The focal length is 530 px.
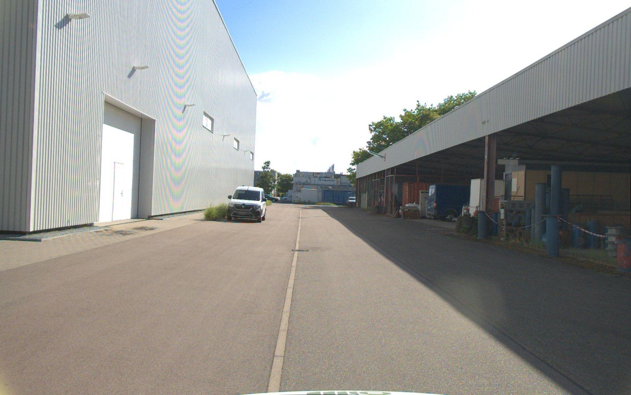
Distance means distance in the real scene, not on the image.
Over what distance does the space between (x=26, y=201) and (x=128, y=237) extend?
2915 millimetres

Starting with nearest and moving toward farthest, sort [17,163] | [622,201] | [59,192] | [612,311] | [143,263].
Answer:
[612,311], [143,263], [17,163], [59,192], [622,201]

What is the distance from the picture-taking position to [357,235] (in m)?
20.8

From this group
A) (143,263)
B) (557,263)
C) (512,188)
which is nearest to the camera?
(143,263)

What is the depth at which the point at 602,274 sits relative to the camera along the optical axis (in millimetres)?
10853

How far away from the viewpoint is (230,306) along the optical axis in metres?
7.16

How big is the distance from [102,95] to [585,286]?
15609 millimetres

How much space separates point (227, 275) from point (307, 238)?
1011cm

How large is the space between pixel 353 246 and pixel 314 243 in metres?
1.74

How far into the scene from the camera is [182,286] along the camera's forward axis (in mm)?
8385

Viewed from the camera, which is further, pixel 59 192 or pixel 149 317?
pixel 59 192

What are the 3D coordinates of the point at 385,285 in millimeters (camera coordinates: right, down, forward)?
(1114, 1497, 9188)

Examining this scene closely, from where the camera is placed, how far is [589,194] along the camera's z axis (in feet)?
73.7

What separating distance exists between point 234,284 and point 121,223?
13817 mm

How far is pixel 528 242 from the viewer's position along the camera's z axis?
1765 cm

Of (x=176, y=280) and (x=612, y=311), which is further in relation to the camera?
(x=176, y=280)

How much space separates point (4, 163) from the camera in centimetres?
1359

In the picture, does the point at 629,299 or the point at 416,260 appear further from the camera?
the point at 416,260

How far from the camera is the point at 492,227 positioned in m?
21.3

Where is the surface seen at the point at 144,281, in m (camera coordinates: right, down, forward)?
(-2.88, 1.36, 8.67)

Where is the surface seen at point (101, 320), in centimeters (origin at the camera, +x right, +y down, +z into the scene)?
(-248, 135, 600)

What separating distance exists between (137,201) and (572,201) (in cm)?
1844

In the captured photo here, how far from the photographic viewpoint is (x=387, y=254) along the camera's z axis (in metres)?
14.0
